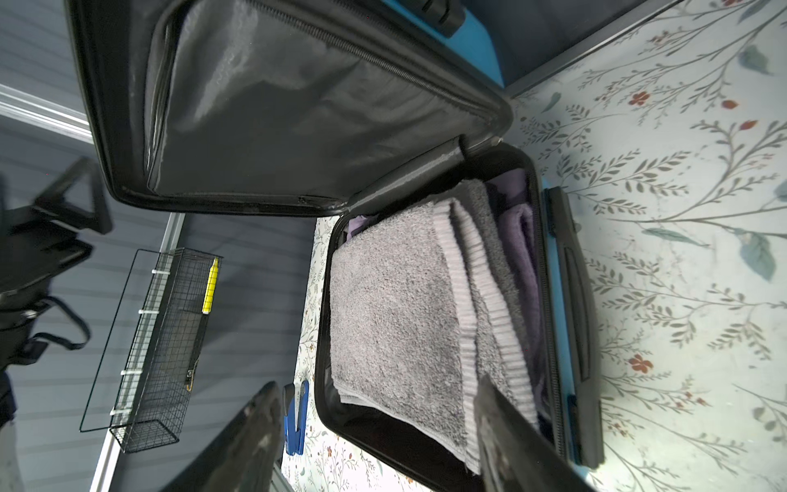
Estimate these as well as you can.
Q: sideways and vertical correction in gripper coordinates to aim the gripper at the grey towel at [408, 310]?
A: It's 3.1 cm to the right and 9.9 cm down.
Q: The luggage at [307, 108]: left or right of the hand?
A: Confirmed: left.
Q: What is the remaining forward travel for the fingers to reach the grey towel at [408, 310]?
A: Approx. 15.9 cm.
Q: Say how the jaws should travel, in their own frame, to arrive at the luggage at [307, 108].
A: The fingertips will meet the luggage at [307, 108] after a gripper-frame move of 5.8 cm to the left, 7.6 cm up and 19.3 cm forward.
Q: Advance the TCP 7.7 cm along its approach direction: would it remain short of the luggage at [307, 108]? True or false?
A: True
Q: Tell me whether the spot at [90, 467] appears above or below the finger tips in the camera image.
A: The spot at [90, 467] appears below the finger tips in the camera image.
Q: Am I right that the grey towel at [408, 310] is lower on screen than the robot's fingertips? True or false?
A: False.
